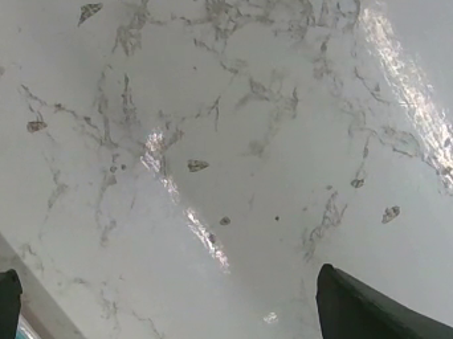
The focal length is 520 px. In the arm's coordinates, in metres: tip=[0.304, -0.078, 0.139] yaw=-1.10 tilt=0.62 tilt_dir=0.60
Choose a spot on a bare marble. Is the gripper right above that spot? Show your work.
Bare marble: pixel (195, 101)
Spot straight below the gripper: (192, 188)
Offset right in the picture ≈ 0.002 m
Offset up in the picture ≈ 0.045 m
Picture right, in the arm's axes = (cos(yaw), sin(yaw)) = (cos(-1.10), sin(-1.10)) = (0.454, -0.891)
Picture up, in the arm's axes = (-sin(yaw), cos(yaw)) = (0.891, 0.454)
Move = offset right * picture right + offset up * picture up = 0.002 * (0.454, -0.891) + 0.045 * (0.891, 0.454) = (0.041, 0.019) m
Goal = tip + move = (0.304, -0.078) + (0.041, 0.019) = (0.345, -0.059) m
Length of the move = sqrt(0.041^2 + 0.019^2) = 0.045 m
Lined up (within 0.02 m)? 0.045 >= 0.02, so no
